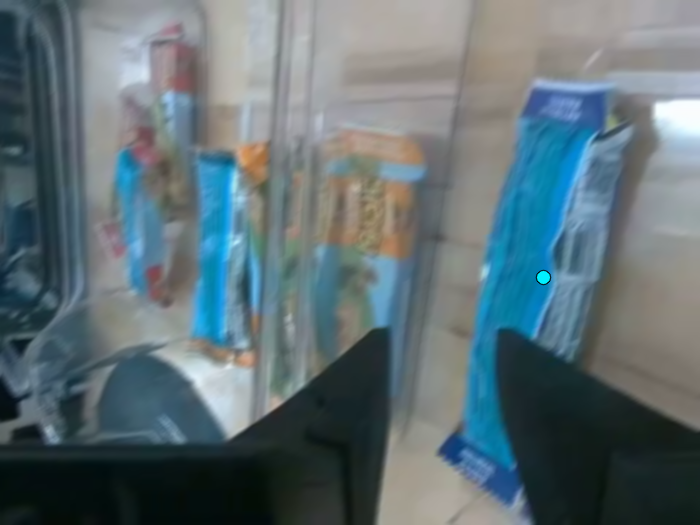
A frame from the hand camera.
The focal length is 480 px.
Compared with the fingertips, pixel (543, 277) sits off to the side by 1.2 in to the right.
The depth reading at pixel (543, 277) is 5.5 in.
